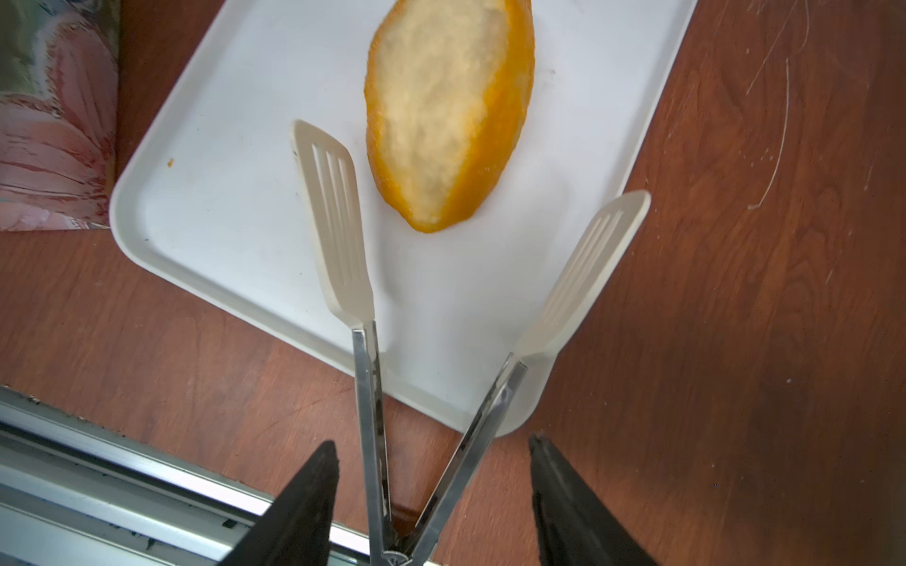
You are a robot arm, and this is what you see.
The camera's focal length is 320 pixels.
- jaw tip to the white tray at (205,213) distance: 0.189m
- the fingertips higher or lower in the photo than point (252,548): Higher
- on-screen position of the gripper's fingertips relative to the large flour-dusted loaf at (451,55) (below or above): Below
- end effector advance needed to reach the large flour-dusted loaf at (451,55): 0.116m
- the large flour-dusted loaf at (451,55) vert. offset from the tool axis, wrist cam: Up by 0.108m
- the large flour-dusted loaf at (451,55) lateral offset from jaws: Right by 0.005m
